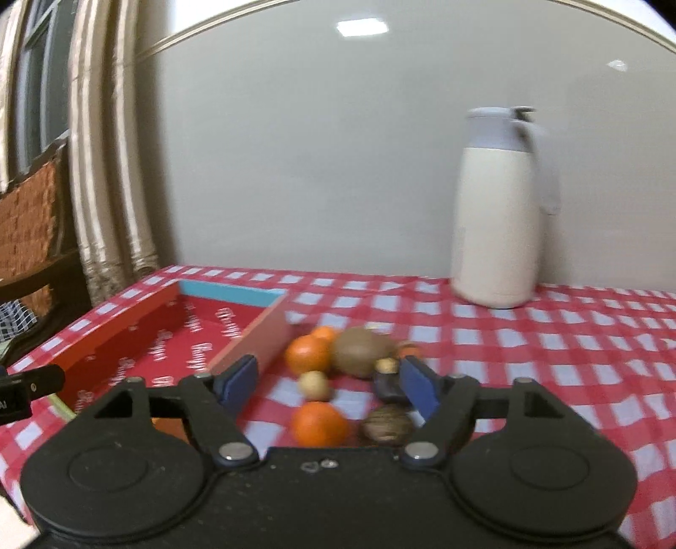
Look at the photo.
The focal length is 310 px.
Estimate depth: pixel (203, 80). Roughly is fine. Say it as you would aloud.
five hundred twelve millimetres

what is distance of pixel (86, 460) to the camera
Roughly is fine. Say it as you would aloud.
forty-two millimetres

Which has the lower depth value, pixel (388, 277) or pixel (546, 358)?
pixel (546, 358)

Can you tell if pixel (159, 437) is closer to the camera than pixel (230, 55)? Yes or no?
yes

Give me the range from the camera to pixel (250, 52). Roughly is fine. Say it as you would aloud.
four hundred sixty-four millimetres

